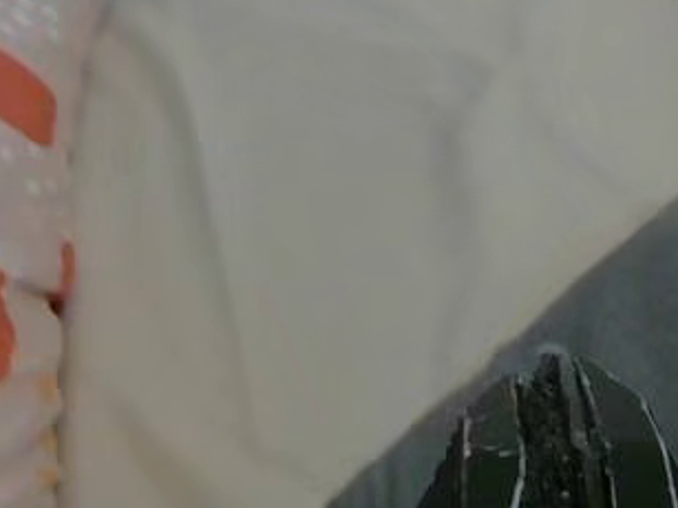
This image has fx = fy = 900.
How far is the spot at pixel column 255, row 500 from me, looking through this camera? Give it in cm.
It's 42.0 cm away.
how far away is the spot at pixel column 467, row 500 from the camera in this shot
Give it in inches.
3.3 in from the camera.
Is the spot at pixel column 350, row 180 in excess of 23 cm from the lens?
Yes.
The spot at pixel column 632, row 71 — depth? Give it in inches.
I'd say 24.0 in.
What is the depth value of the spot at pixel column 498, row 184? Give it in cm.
It's roughly 54.0 cm from the lens.
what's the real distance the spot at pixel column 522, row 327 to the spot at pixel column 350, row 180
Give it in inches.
That's roughly 5.9 in.
